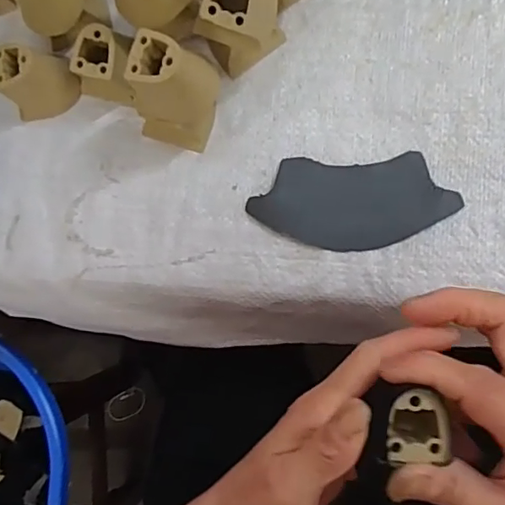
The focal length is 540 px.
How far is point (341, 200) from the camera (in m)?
0.332
